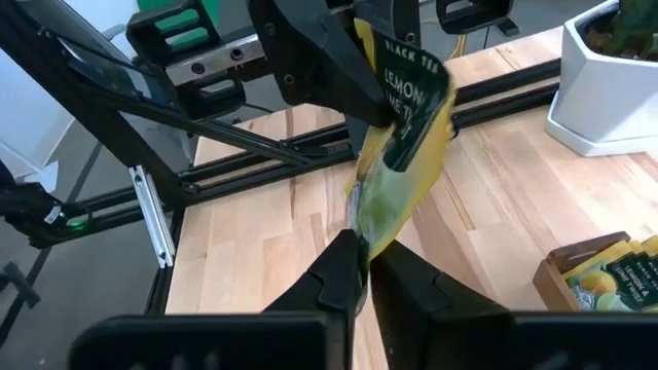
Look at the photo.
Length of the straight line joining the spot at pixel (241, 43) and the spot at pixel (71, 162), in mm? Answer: 2989 millimeters
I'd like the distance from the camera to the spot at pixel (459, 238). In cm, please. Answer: 40.2 centimeters
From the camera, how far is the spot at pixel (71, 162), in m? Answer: 2.460 meters
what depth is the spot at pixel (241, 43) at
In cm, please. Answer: 16.1 centimeters
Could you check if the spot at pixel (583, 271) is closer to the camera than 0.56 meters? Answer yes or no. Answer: Yes
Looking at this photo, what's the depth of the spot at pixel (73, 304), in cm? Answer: 160.0 centimeters
